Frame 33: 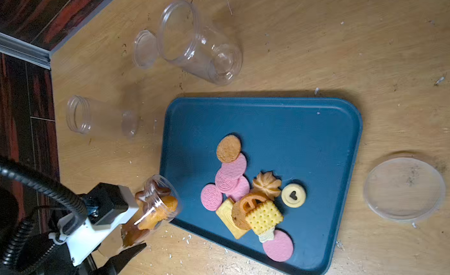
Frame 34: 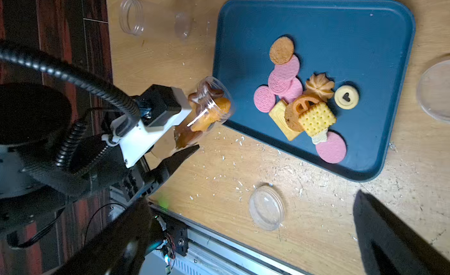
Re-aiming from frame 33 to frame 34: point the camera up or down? down
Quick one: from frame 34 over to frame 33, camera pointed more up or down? up
